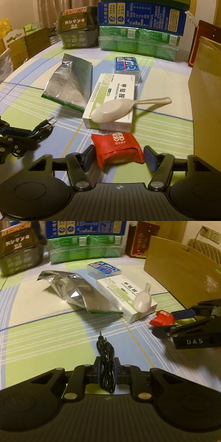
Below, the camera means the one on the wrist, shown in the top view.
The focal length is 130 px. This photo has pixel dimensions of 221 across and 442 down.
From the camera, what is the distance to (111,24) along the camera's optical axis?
35.3cm

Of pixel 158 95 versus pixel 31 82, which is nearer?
pixel 158 95

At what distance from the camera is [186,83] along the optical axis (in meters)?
0.275

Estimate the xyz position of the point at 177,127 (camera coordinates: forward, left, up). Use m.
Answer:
(0.186, -0.108, -0.028)

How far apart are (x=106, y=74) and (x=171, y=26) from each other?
26.0cm

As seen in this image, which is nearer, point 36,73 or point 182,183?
point 182,183

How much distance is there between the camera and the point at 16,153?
144mm

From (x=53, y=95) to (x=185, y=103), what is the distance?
0.244 m

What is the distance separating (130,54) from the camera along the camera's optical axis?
1.304ft

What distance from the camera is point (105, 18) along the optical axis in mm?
342

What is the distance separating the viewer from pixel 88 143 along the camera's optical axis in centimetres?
17.5

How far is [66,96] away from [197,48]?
0.378 m

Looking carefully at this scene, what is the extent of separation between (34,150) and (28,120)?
0.074 metres

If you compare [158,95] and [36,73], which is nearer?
[158,95]

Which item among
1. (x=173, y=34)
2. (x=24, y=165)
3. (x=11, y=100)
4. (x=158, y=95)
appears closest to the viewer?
(x=24, y=165)

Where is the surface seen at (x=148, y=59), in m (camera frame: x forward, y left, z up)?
(0.368, -0.117, 0.164)

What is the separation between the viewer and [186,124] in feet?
0.619

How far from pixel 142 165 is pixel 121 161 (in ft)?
0.091

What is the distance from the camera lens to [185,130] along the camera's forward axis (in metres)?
0.181

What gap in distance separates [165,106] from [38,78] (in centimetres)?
33.9

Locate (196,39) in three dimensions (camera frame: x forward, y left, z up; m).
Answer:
(0.268, -0.246, 0.214)

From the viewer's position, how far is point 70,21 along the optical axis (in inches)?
14.78

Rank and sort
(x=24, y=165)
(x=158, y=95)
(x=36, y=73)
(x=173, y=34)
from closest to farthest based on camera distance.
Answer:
(x=24, y=165)
(x=158, y=95)
(x=173, y=34)
(x=36, y=73)
